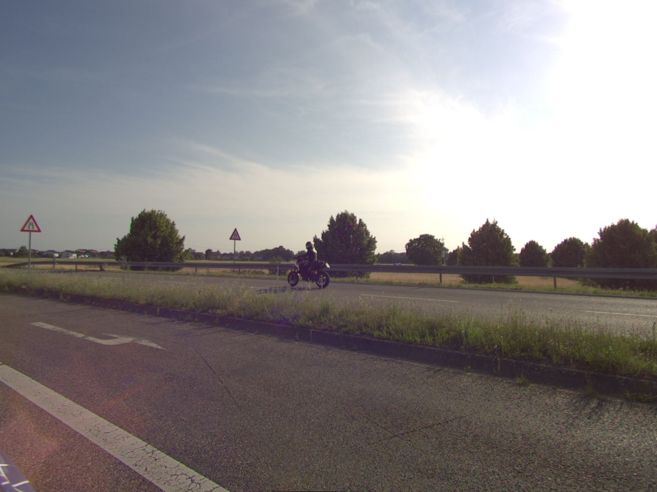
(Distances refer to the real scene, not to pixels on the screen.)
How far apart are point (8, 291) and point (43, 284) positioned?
2.77 meters

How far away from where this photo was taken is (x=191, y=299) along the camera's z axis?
32.7ft

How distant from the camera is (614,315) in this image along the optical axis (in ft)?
29.1

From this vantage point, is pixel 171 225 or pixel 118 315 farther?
pixel 171 225

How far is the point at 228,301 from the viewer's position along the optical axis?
29.5 feet

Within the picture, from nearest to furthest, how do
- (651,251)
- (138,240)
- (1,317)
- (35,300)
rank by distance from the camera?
(1,317), (35,300), (138,240), (651,251)

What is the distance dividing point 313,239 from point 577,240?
68.3 metres

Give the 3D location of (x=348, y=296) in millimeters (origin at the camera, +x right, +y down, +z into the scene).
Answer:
(632, 1548, 13069)

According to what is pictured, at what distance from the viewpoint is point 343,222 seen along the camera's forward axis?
31.5 meters

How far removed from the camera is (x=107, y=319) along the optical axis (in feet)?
30.0

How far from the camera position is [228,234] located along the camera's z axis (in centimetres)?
2461

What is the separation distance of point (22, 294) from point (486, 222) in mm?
30458

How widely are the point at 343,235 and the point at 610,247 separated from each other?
964 inches

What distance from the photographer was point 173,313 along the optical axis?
29.9 feet

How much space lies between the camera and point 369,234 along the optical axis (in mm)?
32458

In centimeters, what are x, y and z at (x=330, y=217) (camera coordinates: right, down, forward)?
(17, -215, 3213)

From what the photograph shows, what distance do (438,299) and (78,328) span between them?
9.11 metres

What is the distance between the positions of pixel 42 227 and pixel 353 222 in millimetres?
20116

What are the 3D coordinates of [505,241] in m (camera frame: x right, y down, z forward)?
(13.74, -0.34, 32.46)

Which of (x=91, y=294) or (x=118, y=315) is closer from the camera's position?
(x=118, y=315)

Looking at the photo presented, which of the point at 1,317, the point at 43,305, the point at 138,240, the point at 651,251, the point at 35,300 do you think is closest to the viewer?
the point at 1,317

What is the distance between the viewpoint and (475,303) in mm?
11047
